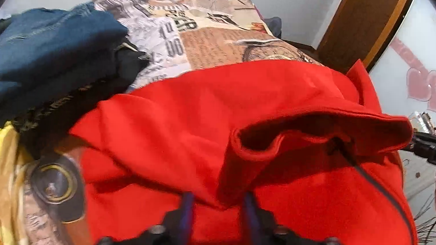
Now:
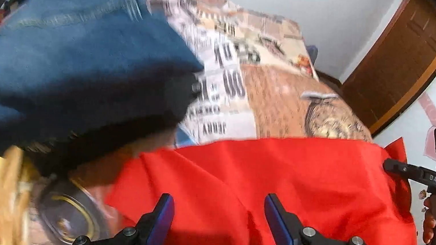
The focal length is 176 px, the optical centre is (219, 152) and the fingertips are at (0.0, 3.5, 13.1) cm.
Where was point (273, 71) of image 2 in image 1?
[209, 30]
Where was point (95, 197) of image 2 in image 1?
[73, 156]
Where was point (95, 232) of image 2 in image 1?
[74, 186]
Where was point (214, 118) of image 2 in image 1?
[157, 73]
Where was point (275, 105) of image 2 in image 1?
[210, 53]
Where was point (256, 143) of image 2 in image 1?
[184, 77]
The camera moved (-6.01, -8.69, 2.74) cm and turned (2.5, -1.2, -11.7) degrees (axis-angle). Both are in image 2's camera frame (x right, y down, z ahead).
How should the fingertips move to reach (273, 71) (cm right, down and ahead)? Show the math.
In image 1: (209, 30)
Lens distortion: too large to triangulate
Depth ~ 27.3 cm
Right of the camera ~ 9.4 cm
Down from the camera ~ -14.2 cm
Offset = (right, down, depth) - fingertips = (9.4, -14.2, 27.3) - (0.0, 3.5, 13.1) = (9.4, -17.7, 14.2) cm
Between the fingers? no
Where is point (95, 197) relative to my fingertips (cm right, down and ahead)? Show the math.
In image 1: (73, 156)
Lens distortion: too large to triangulate
Depth ~ 18.0 cm
Right of the camera ~ -15.9 cm
Down from the camera ~ 5.7 cm
Offset = (right, down, depth) - fingertips = (-15.9, 5.7, 18.0) - (0.0, 3.5, 13.1) = (-15.9, 2.2, 4.9) cm
Between the fingers? no
